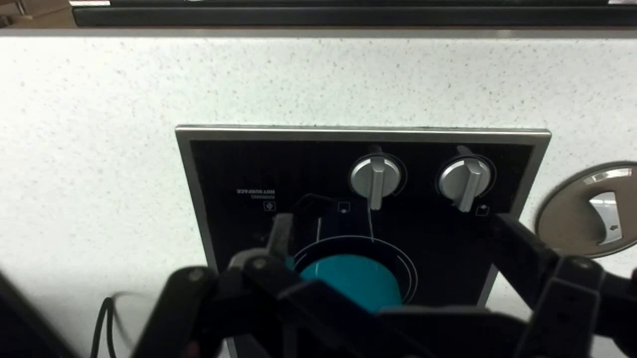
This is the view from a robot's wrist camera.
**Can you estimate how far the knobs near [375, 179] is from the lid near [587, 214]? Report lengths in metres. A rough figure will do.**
0.20m.

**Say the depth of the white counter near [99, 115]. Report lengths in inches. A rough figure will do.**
12in.

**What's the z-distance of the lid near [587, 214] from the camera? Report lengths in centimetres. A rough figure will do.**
33cm.

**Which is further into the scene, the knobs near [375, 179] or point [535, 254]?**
The knobs near [375, 179].

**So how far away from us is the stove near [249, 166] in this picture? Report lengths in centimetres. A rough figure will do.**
32cm.

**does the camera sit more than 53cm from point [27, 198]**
Nope.

